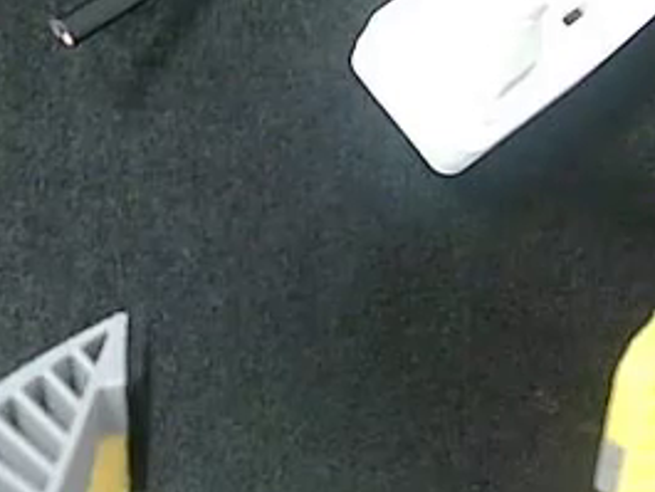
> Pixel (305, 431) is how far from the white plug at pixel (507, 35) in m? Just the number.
0.071
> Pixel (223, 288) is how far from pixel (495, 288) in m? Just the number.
0.046
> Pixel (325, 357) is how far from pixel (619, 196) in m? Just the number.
0.057
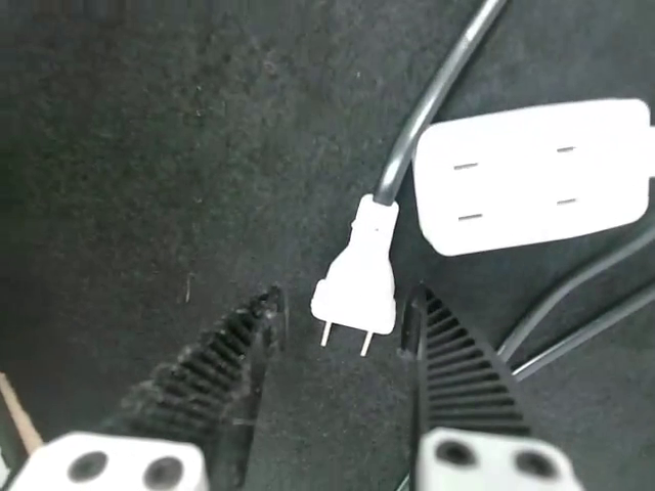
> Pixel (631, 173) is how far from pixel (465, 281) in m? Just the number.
0.051
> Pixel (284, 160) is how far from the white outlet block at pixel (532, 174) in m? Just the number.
0.059
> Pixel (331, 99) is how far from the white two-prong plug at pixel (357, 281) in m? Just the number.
0.047
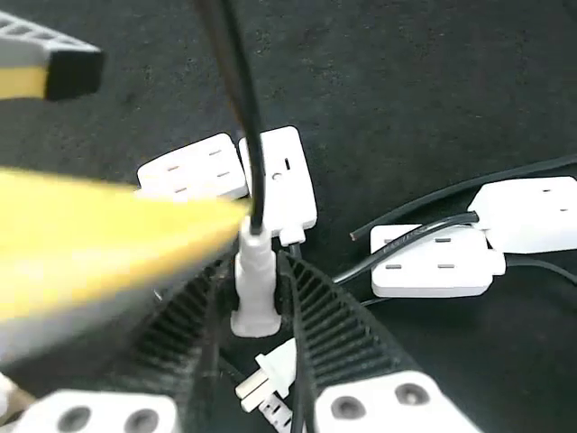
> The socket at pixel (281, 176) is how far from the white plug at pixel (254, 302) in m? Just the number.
0.073
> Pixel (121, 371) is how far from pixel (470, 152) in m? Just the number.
0.185
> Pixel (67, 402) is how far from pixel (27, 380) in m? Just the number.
0.150
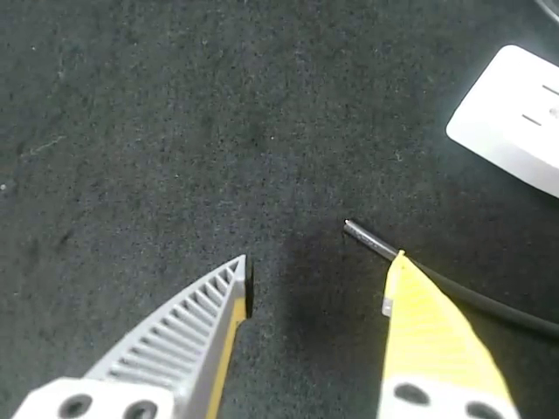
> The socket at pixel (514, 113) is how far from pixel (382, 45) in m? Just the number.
0.052
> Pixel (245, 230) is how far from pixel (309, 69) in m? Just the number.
0.063
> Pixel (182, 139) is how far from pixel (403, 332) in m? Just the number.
0.101
